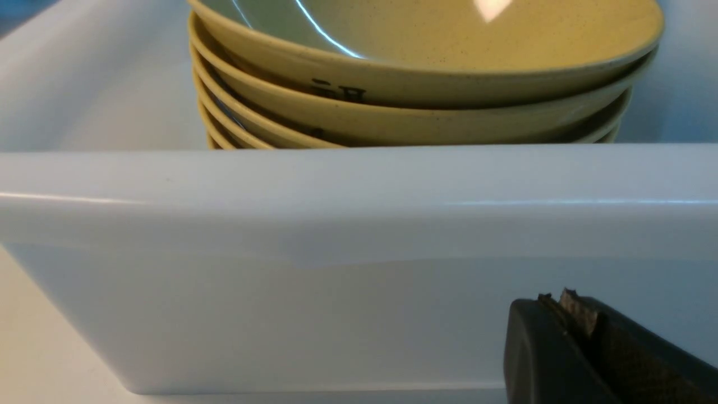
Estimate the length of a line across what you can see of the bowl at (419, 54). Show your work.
Real size: about 15.9 cm
Edges: (231, 54), (646, 54)
Apparent size = 646 - 231 = 415 px
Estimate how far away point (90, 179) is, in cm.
13.6
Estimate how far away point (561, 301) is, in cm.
11.5
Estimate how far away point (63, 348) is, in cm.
27.9
